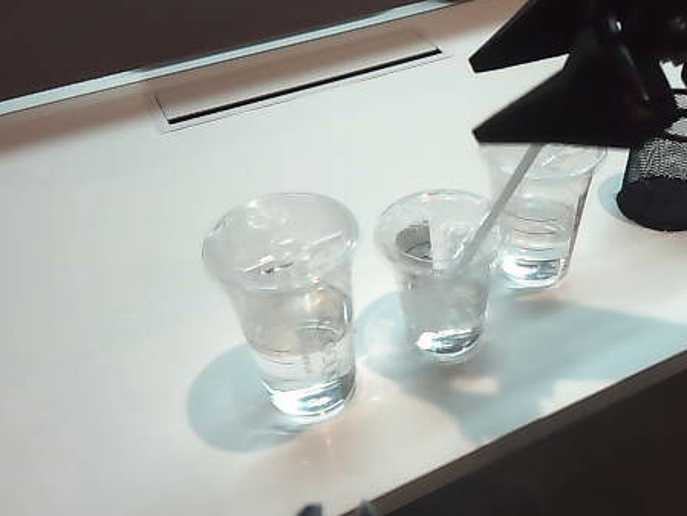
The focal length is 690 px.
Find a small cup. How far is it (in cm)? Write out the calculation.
Position in the image: (426, 228)
Opposite edges: (422, 192), (474, 349)
Apparent span = sqrt((474 - 422)^2 + (349 - 192)^2) = 165 px
Real span ≈ 12.8 cm
Depth = focal length * real span / apparent span = 690 * 12.8 / 165 = 53.5 cm
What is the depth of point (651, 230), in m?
0.64
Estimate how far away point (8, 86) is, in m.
0.86
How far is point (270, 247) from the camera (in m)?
0.42
